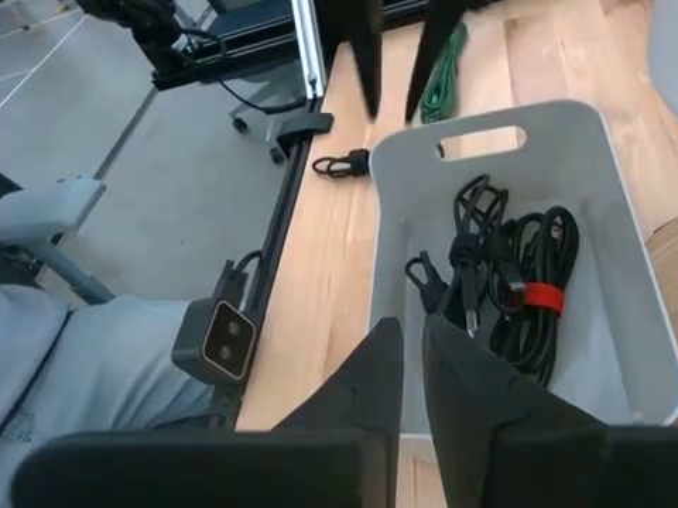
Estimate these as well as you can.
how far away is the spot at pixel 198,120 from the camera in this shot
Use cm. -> About 239.7 centimeters.
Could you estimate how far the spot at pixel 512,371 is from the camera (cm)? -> It's roughly 7.4 centimeters from the lens.
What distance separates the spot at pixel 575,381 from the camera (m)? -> About 0.240 meters from the camera.
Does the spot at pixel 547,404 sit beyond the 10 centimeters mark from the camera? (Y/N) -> N
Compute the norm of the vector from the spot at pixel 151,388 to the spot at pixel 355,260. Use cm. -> It's about 44.6 centimeters.
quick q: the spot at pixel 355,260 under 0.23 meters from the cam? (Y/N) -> N
